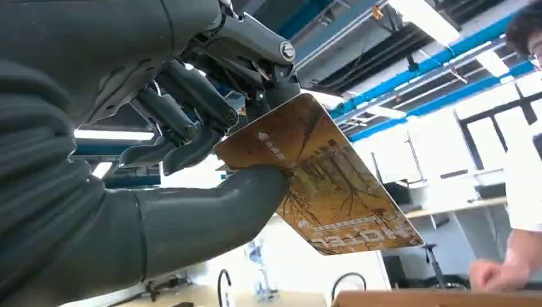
range to the point at [254, 251]:
930 mm
